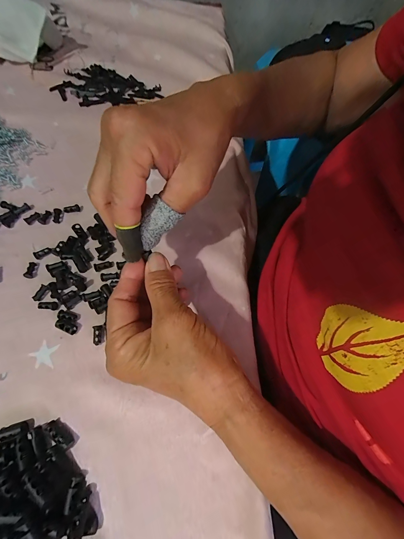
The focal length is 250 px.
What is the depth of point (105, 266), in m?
0.256
